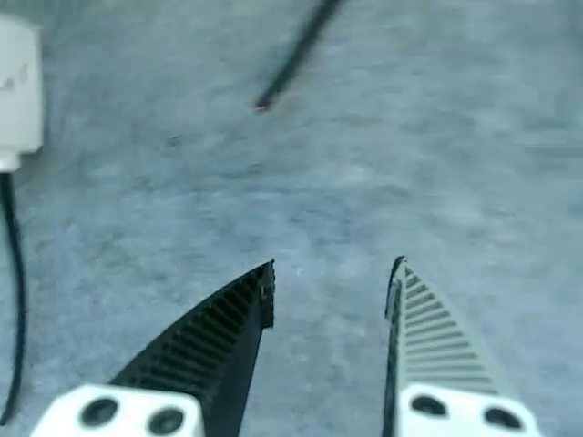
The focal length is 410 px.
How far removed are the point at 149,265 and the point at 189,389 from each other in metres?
0.107

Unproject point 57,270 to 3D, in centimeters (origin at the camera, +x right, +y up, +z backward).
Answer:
(-10.8, -2.3, -19.2)

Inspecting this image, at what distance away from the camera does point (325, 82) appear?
6.14 inches

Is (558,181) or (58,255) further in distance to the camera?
(58,255)

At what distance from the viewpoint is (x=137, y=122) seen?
0.177m

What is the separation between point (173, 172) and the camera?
17.5cm

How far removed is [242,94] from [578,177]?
12.4 centimetres

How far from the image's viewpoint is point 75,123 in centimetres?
18.4

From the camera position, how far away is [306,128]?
15.9 centimetres

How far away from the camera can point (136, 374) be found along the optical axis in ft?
0.277

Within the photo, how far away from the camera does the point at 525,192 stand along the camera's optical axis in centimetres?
14.3

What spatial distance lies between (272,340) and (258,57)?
0.373ft

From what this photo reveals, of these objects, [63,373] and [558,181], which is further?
[63,373]

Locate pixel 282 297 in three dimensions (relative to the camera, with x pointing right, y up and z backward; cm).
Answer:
(-0.3, -3.1, -16.7)

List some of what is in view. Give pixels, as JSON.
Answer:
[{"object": "white block", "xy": [19, 91]}]

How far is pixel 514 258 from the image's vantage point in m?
0.145

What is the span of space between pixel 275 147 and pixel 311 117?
0.059 feet
